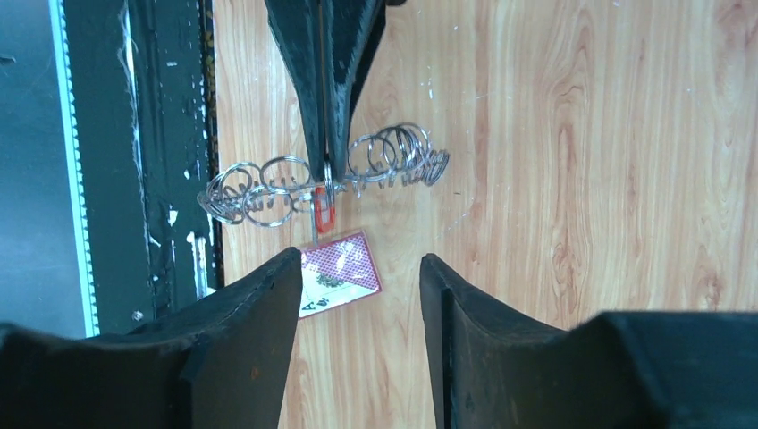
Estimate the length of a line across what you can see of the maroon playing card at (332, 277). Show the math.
Physical span ≈ 6.5 cm
Endpoints: (321, 243), (342, 305)
Apparent span = sqrt((342 - 321)^2 + (305 - 243)^2) = 65 px
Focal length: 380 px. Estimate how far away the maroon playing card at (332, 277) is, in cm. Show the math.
Distance from the camera = focal length * physical span / apparent span = 380 * 6.5 / 65 = 38.0 cm
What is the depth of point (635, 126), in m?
0.416
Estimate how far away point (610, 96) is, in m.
0.410
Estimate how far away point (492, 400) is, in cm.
6.1
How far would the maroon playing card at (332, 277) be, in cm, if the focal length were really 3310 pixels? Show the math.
Distance from the camera = focal length * physical span / apparent span = 3310 * 6.5 / 65 = 331.0 cm
